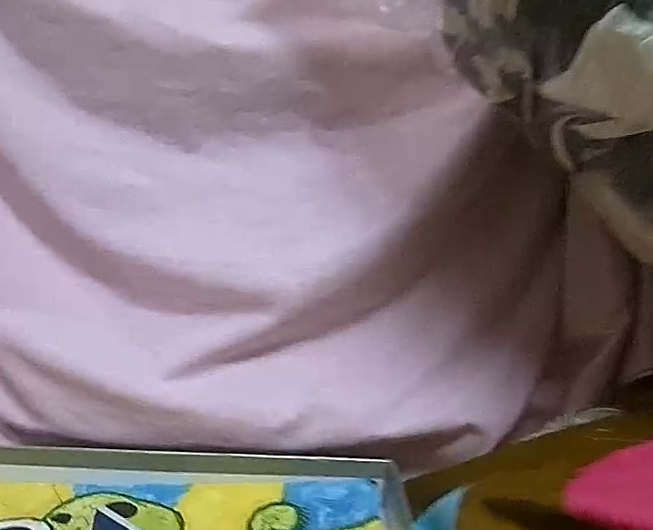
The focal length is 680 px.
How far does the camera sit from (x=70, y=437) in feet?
1.552

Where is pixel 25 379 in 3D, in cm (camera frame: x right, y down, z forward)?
(-22.6, 8.2, 47.2)

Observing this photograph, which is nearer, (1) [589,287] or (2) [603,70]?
(2) [603,70]

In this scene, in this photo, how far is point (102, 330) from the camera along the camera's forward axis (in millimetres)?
496

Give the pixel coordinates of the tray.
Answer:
[396, 526]

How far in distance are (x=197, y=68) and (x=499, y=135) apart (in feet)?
0.822

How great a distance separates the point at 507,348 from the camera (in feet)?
1.703

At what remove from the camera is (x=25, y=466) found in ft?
1.494

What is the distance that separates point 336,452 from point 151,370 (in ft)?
0.487

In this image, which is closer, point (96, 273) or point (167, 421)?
point (167, 421)

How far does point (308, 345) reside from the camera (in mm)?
512

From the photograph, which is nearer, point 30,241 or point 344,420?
point 344,420

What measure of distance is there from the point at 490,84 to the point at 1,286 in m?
0.390

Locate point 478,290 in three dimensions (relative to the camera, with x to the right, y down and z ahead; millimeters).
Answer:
(123, 17, 542)

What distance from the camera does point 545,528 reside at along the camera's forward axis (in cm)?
31.8

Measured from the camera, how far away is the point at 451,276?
545mm

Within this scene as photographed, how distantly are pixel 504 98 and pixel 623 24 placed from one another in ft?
0.382

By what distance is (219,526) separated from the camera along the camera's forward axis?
413 millimetres
